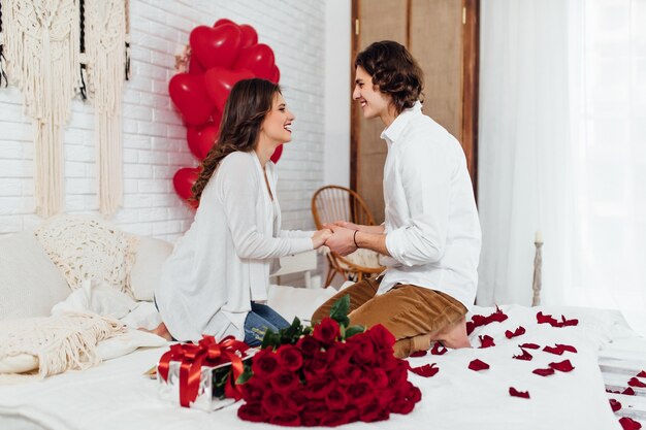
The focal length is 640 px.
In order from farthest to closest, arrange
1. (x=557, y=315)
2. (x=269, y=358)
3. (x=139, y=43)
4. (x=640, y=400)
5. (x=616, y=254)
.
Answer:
(x=616, y=254) → (x=139, y=43) → (x=557, y=315) → (x=640, y=400) → (x=269, y=358)

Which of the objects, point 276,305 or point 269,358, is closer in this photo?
point 269,358

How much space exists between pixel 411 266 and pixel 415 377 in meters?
0.52

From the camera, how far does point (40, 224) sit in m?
2.46

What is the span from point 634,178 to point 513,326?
7.20ft

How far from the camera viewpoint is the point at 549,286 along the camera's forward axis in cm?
423

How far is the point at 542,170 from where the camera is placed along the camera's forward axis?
4.22 metres

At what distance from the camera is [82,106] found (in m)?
2.81

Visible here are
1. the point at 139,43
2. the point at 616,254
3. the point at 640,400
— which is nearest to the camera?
the point at 640,400

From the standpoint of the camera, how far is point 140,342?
1.98 m

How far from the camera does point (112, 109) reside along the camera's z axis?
2.94m

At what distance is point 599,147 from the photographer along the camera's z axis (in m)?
4.07

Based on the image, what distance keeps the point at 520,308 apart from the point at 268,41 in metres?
2.59

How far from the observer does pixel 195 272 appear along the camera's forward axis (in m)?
2.15

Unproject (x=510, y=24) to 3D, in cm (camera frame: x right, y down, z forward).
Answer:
(124, -127, 426)

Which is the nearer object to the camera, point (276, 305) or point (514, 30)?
point (276, 305)

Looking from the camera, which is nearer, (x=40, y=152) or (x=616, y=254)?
(x=40, y=152)

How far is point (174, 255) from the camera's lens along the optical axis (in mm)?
2209

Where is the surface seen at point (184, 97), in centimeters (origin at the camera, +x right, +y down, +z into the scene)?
(-68, -57, 312)

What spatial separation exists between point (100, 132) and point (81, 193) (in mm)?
290

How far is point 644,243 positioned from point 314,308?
7.80 feet

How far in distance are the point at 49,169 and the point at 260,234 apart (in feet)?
3.49

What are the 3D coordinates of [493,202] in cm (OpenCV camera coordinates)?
(117, -8, 439)
